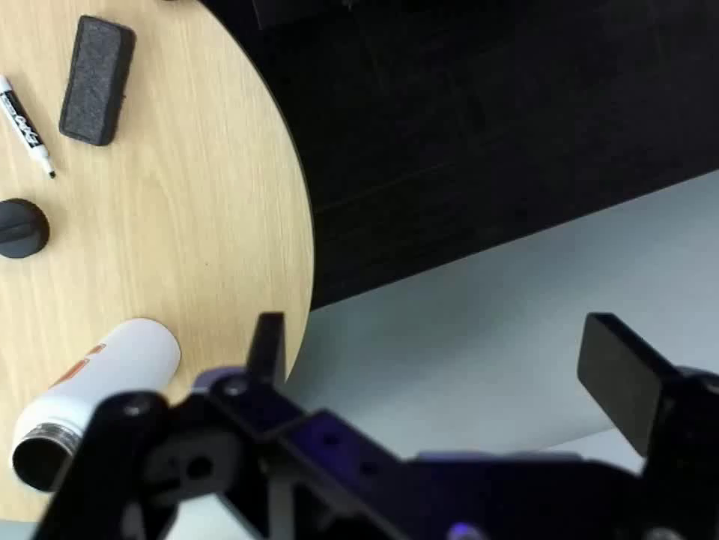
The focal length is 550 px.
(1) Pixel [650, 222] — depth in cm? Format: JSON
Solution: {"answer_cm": 116.2}
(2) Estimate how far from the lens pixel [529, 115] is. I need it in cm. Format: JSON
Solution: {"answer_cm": 132.0}
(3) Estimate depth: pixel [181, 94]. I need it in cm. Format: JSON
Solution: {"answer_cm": 58.6}
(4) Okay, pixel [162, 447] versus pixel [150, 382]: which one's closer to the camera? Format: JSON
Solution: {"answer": "pixel [162, 447]"}
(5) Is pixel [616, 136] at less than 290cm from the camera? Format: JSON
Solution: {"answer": true}
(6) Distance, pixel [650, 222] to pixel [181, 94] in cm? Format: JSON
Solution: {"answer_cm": 97.9}
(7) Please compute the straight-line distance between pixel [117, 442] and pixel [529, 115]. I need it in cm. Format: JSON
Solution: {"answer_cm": 136.0}
